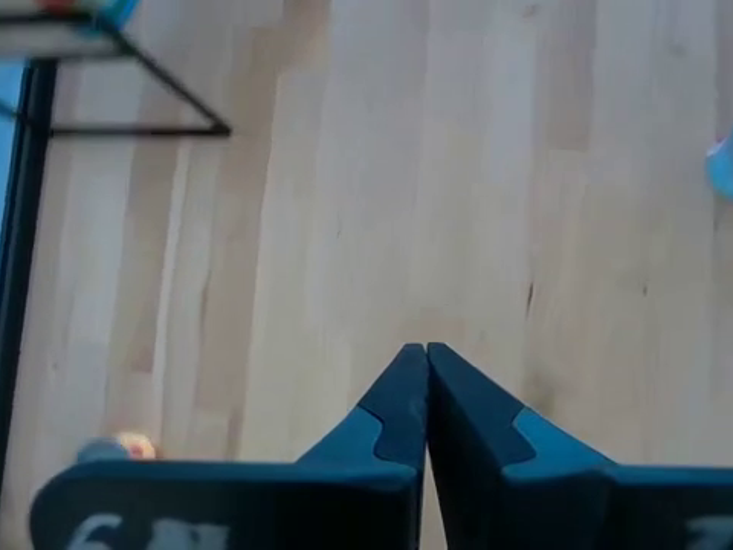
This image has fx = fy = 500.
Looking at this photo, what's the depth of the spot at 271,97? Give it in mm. About 466 millimetres
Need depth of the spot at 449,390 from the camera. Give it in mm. About 81 millimetres
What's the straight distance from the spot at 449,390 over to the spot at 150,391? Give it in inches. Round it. About 17 inches
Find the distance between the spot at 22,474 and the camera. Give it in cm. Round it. About 48 centimetres
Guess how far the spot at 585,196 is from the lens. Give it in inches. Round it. About 16 inches
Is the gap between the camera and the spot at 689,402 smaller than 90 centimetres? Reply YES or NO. YES
